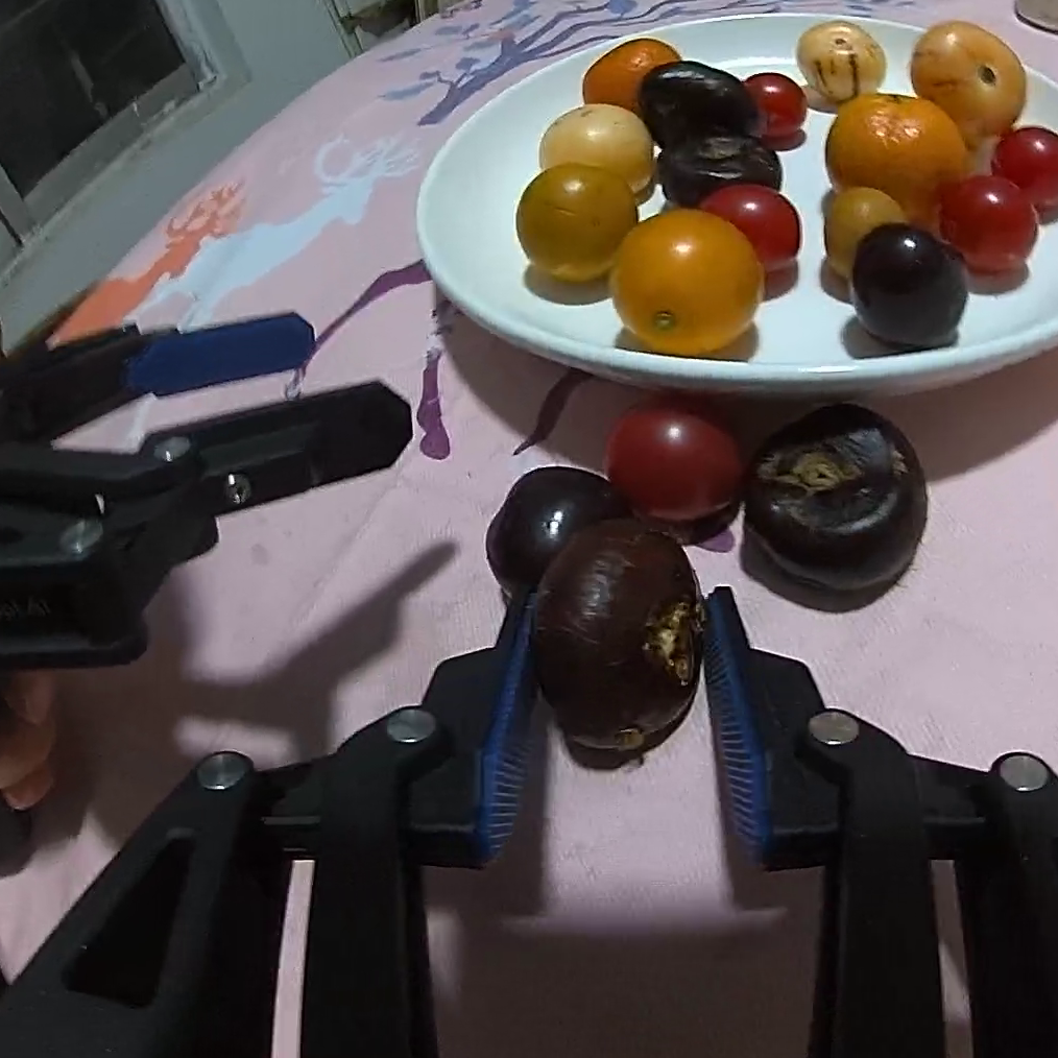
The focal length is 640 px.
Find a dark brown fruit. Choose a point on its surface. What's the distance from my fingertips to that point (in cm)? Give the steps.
Where the fingertips would meet: pixel (631, 621), depth ~ 12.9 cm
Dark brown fruit: pixel (619, 647), depth ~ 9.9 cm
Ahead = object depth - fingertip depth = 9.9 - 12.9 = -3.0 cm
Right of the fingertips ~ -0.2 cm
Down from the fingertips ~ -0.4 cm
Straight-line distance = sqrt(ahead**2 + right**2 + down**2) = sqrt((-3.0)**2 + (-0.2)**2 + (-0.4)**2) = 3.0 cm
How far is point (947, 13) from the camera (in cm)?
34.2
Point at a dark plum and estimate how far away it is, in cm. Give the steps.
Position in the image: (549, 522)
Opposite edges: (488, 562), (601, 475)
Span in the image = sqrt((601 - 488)**2 + (562 - 475)**2) = 143 px
Real span ~ 3.0 cm
Depth = focal length * real span / span in the image = 640 * 3.0 / 143 = 13.4 cm
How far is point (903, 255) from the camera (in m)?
0.135
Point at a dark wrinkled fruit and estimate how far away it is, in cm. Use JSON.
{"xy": [836, 501], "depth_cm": 12.1}
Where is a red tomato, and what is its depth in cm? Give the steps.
Position in the image: (674, 459)
Opposite edges: (606, 447), (743, 474)
Span in the image = sqrt((743 - 606)**2 + (474 - 447)**2) = 140 px
Real span ~ 3.0 cm
Depth = focal length * real span / span in the image = 640 * 3.0 / 140 = 13.7 cm
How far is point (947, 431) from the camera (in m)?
0.148
